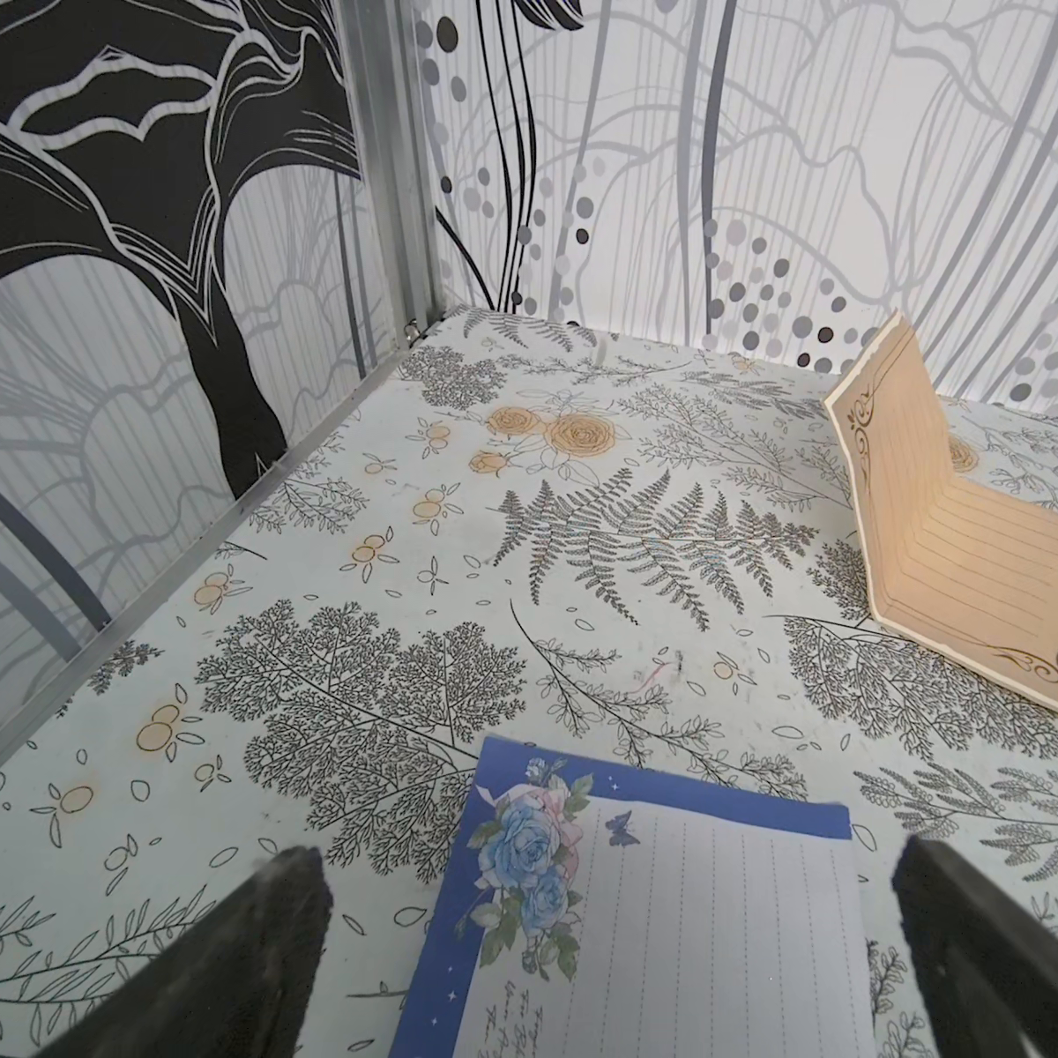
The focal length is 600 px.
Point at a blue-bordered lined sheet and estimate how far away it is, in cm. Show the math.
Pixel: (647, 916)
Endpoints: (439, 897), (857, 897)
Size in the image = 857 - 439 = 418 px
Physical size: about 12.5 cm
Depth = focal length * physical size / size in the image = 600 * 12.5 / 418 = 17.9 cm
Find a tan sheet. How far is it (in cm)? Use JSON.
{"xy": [1000, 582], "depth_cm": 28.2}
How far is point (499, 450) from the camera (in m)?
0.333
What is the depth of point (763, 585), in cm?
27.3
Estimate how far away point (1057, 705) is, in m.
0.231
